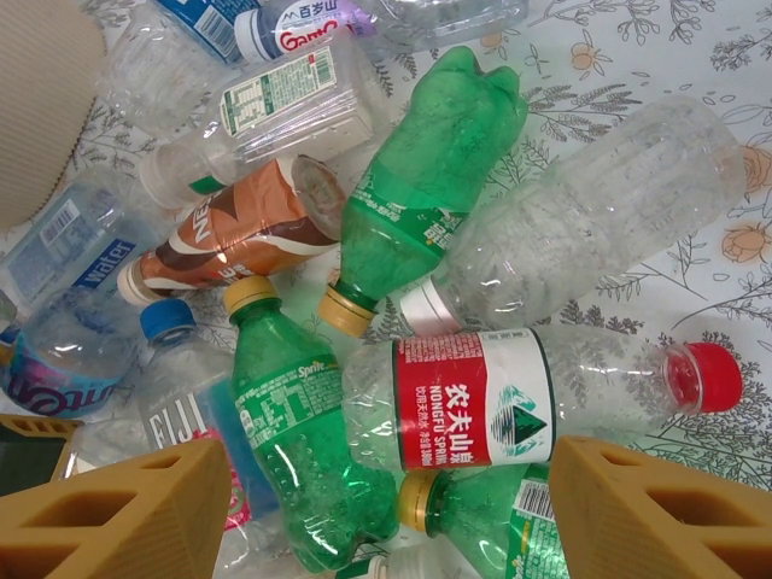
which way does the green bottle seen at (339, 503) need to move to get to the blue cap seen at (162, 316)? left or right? Left
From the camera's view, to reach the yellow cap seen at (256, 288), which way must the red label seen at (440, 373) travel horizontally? Left
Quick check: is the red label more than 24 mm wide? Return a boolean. True
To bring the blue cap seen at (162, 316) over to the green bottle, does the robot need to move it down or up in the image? Down
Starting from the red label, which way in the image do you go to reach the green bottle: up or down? Down
